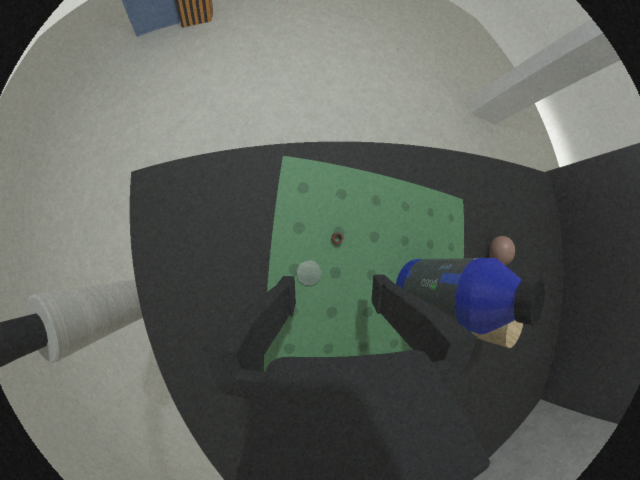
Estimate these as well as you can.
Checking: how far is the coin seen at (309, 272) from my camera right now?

roughly 190 mm

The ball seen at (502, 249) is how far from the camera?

roughly 222 mm

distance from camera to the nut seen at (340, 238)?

roughly 198 mm

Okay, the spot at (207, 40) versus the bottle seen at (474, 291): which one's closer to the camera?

the bottle seen at (474, 291)

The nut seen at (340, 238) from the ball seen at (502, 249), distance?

roughly 229 mm

